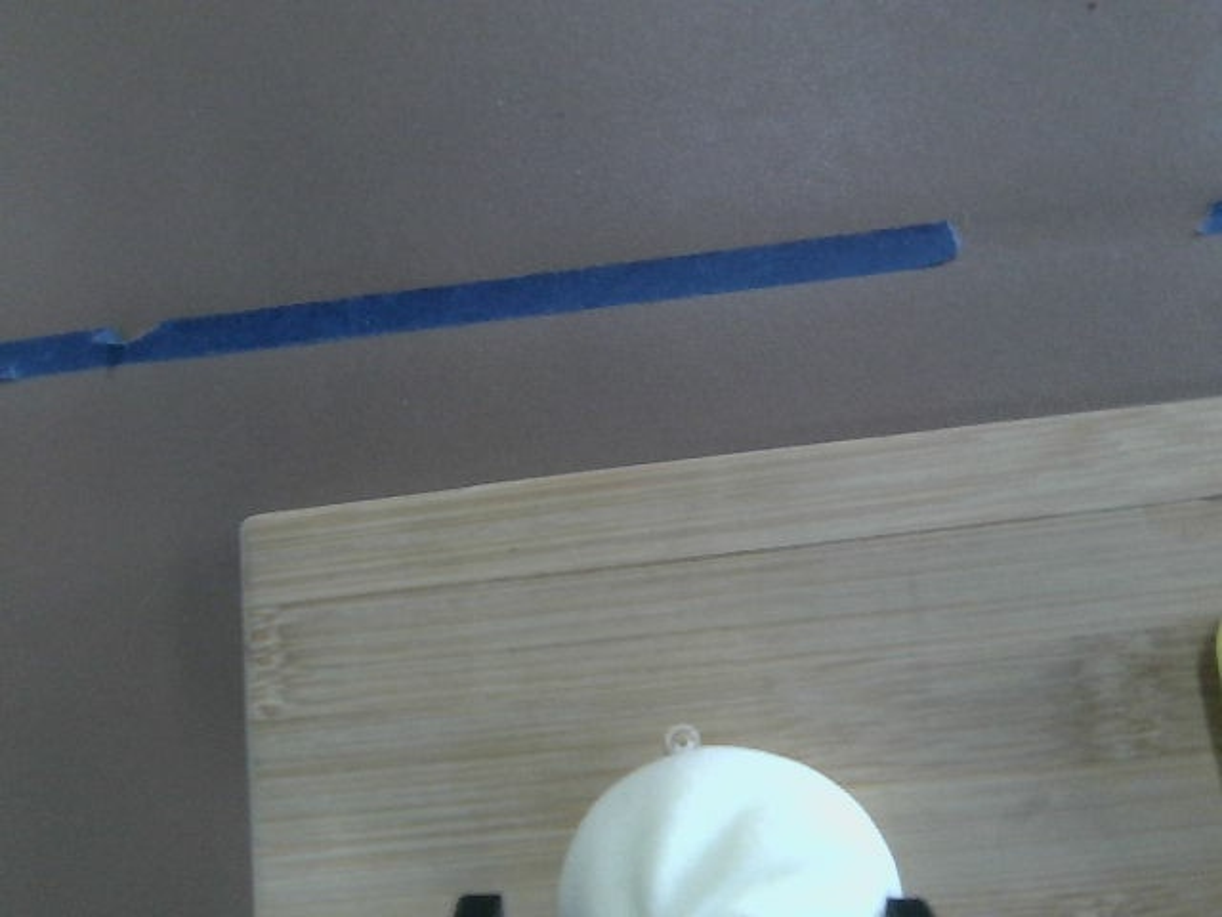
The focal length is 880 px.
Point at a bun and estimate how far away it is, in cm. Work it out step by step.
Position in the image: (730, 833)
Opposite edges: (581, 822), (873, 822)
Size in pixels = 873 - 581 = 292 px
Real size ≈ 5.0 cm
Distance from the camera = focal length * real size / size in pixels = 880 * 5.0 / 292 = 15.1 cm
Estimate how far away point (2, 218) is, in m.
0.220
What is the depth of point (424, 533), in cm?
18.3
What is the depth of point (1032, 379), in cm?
19.2
